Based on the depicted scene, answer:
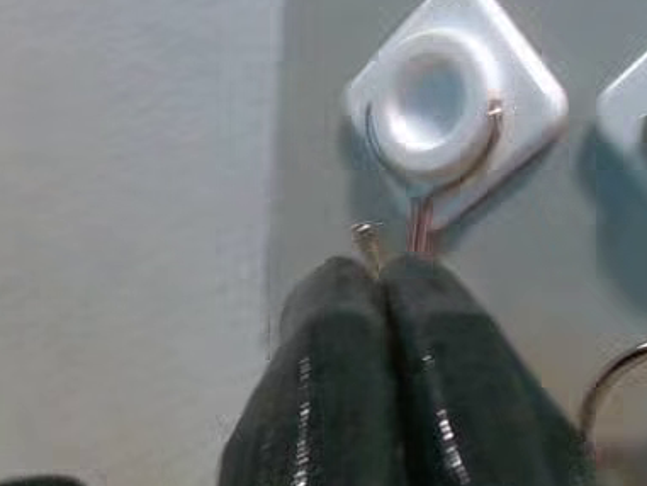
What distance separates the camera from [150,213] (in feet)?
0.756

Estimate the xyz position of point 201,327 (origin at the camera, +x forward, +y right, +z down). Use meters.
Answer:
(0.212, -0.038, 0.026)

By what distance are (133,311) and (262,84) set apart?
0.093 metres

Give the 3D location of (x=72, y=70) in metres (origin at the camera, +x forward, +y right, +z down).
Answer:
(0.273, -0.100, -0.068)

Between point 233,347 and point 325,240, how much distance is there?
0.045m

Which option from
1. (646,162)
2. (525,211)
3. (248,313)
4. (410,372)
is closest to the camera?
(410,372)

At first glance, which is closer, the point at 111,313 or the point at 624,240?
the point at 624,240

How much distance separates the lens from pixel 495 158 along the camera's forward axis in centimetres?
14.5

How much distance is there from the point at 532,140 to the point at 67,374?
0.683ft

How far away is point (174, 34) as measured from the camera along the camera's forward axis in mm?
230

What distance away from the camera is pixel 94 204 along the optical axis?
25.6cm

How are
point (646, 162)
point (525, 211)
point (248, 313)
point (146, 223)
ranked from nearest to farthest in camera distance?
point (646, 162)
point (525, 211)
point (248, 313)
point (146, 223)

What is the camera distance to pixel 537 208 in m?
0.143

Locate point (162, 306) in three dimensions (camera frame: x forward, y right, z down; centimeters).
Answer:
(22.6, -5.3, 2.1)

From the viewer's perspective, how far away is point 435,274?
0.088 meters

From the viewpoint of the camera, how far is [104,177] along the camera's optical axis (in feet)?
0.826

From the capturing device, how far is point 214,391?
20.7 cm

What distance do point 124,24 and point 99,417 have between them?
145 millimetres

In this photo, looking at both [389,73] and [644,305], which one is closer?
[644,305]

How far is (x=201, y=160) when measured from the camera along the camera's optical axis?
21.3 centimetres

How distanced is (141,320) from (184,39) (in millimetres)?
95

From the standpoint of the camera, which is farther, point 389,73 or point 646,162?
point 389,73

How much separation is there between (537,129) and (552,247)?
0.024 metres
